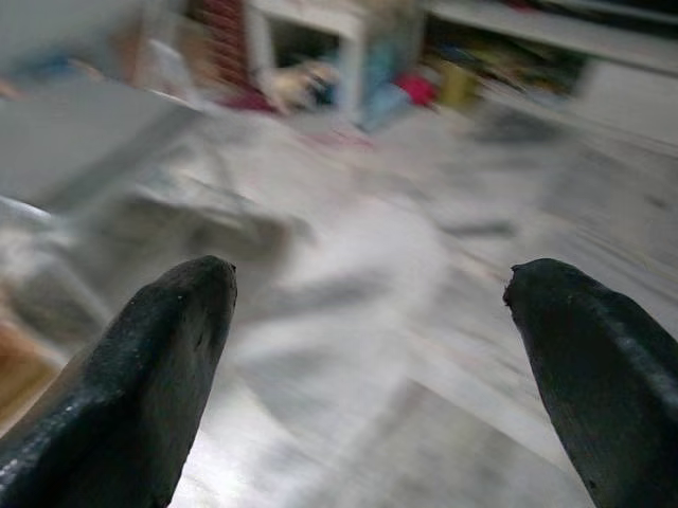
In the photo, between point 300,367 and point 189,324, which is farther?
point 300,367

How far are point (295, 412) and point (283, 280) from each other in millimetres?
323

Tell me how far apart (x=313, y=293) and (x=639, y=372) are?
961 mm

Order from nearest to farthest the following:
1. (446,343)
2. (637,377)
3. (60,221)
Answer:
1. (637,377)
2. (60,221)
3. (446,343)

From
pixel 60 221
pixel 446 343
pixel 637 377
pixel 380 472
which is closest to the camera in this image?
pixel 637 377

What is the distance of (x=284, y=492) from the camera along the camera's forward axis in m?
0.736

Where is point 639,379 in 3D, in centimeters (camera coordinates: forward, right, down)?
(6.2, 4.3, 1.9)

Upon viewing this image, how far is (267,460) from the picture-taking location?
2.525 ft

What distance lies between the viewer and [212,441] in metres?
0.789

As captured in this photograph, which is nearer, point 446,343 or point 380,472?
point 380,472

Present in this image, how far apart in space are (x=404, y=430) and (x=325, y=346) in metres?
0.229

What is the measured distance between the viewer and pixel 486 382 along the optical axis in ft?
2.855

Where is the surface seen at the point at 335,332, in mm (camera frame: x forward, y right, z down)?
(938, -9, 184)

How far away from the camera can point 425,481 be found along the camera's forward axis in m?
0.763

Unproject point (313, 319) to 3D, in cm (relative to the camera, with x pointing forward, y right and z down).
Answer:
(96.3, -5.9, 15.7)

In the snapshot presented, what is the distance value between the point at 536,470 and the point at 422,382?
252 mm

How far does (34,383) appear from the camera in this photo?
0.834m

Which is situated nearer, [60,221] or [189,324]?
[189,324]

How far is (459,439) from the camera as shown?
0.805 metres

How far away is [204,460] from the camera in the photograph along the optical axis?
0.767m

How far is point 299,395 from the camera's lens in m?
0.848

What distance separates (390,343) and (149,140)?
628mm

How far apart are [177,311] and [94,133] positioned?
860mm
